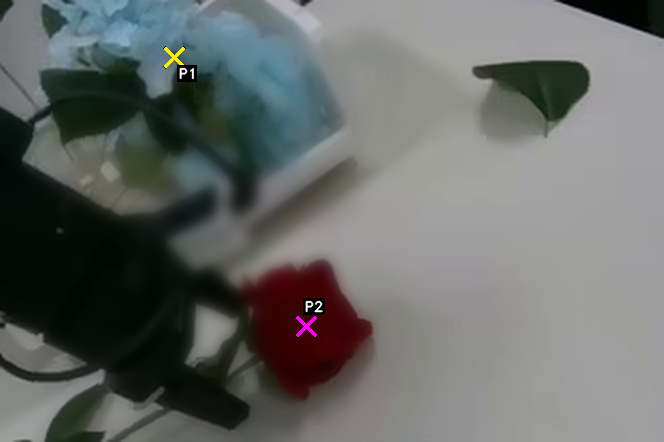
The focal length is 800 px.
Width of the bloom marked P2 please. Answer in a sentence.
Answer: Measured across, the bloom marked P2 comes to 0.067 metres.
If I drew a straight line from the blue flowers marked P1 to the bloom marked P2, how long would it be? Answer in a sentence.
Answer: The estimated distance from the bloom marked P2 to the blue flowers marked P1 is 0.292 metres.
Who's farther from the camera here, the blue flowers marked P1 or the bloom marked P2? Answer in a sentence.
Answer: Measured from the camera, the farther of the blue flowers marked P1 and the bloom marked P2 is the blue flowers.
